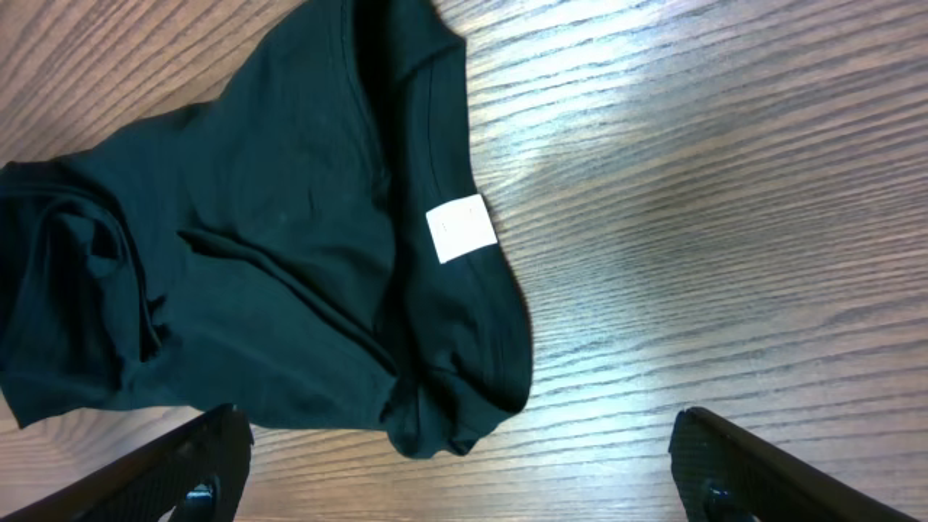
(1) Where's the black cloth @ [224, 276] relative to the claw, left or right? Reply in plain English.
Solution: For the black cloth, it's left.
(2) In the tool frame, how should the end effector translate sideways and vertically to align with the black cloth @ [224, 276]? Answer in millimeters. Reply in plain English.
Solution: It's 129 mm left and 43 mm down in the gripper's frame.
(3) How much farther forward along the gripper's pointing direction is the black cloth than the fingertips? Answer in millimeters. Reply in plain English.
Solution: 154 mm.
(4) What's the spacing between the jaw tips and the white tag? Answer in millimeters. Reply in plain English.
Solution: About 146 mm straight-line.
